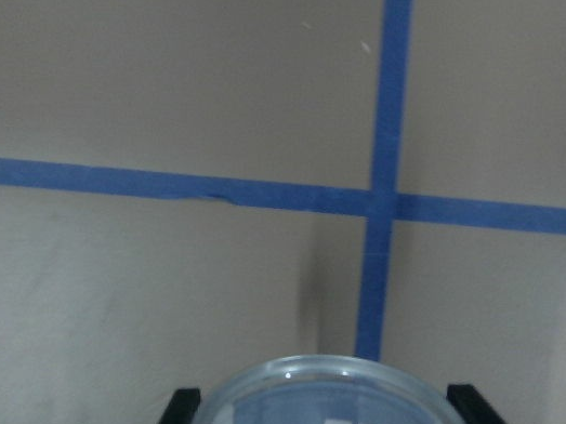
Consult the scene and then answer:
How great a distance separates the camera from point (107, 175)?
190 mm

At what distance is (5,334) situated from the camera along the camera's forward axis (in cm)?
19.8

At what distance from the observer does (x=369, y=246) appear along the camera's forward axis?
0.625ft

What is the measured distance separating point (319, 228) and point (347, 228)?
0.011m

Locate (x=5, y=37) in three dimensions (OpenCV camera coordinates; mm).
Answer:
(-102, -64, 186)

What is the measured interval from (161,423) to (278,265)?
0.079 meters

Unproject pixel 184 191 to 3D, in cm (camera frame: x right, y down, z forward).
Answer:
(-3.7, -0.8, 19.0)

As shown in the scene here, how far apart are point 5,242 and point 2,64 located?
2.64 inches

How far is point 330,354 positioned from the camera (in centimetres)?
19.5

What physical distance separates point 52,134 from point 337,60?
0.109m

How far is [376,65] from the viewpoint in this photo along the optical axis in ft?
0.603

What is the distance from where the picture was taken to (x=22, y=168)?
0.191 metres

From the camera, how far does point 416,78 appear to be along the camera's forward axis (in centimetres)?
18.4

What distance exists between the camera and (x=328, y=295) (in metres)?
0.193

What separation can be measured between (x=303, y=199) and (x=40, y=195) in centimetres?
10.0

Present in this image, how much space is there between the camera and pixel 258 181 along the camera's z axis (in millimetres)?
189

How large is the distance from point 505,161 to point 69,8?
0.169 m

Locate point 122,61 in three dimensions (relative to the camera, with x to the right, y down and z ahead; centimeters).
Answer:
(-5.9, -5.5, 18.6)
